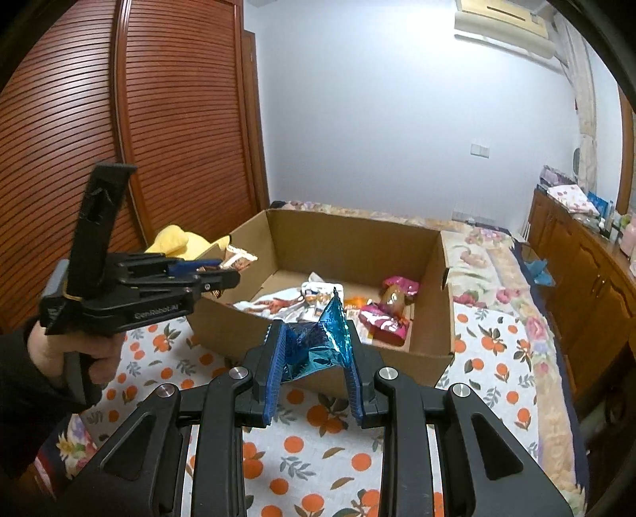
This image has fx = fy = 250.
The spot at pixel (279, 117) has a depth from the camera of 77.8 in.
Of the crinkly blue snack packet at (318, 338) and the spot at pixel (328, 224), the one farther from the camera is the spot at pixel (328, 224).
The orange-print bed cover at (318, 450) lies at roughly 7.9 in from the camera.
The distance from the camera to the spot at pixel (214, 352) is 12.4 in.
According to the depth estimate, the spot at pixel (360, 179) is 80.5 in from the camera.
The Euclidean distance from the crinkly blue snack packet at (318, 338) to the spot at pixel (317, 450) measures 7.5 in.
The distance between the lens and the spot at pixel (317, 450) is 7.9 in.
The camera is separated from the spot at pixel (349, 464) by 7.2 in.
